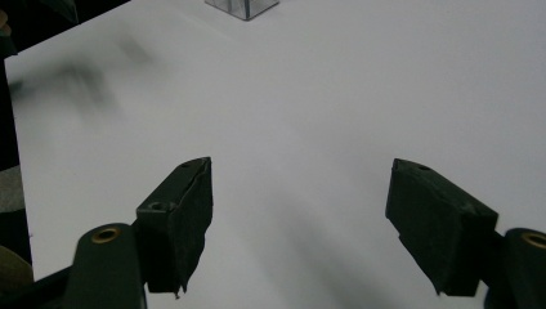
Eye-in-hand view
> How far away does the spot at 535,210 sit from the point where this was shot?
about 0.151 m
> From where this photo was taken, how far away is the spot at 178,90?
about 0.300 m
> Depth to the spot at 488,75, please.
about 0.215 m
> Work out how much farther the spot at 161,67 lies from the camera than the spot at 411,280 does.
about 0.193 m
